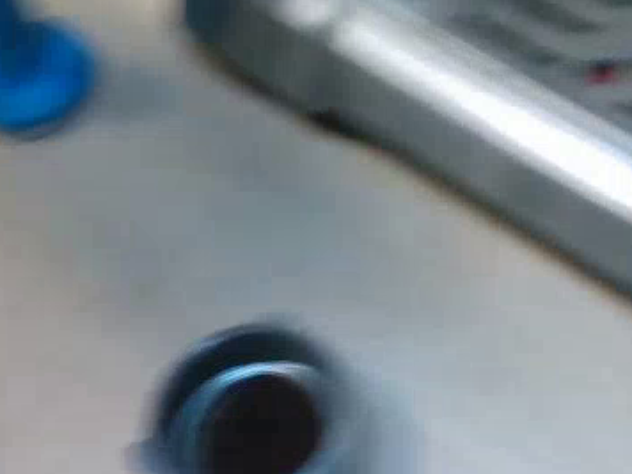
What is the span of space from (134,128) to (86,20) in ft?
0.207

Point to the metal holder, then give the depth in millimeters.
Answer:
[247,435], 319 millimeters

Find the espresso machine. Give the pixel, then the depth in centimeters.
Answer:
(503, 123), 33.1 centimeters

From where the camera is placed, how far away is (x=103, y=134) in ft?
1.366

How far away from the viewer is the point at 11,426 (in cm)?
35.7

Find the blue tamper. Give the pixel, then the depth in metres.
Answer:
[16, 57], 0.396 metres

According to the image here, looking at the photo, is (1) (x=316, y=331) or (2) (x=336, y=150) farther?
(2) (x=336, y=150)

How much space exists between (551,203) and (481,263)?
1.72 inches

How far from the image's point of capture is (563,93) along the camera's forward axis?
330mm

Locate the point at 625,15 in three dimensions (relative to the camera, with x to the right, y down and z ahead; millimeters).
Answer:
(95, -68, 342)

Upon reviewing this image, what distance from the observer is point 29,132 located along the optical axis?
416 mm

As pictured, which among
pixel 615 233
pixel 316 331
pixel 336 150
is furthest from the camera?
pixel 336 150

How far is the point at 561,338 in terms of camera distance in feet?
1.147

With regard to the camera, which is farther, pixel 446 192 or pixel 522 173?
pixel 446 192

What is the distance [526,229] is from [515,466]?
8.4 cm

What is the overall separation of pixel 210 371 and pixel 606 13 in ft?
0.542

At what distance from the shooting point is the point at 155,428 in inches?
12.11

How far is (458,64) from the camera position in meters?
0.340

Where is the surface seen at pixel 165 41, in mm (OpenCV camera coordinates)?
(-60, -78, 437)

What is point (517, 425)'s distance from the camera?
337mm
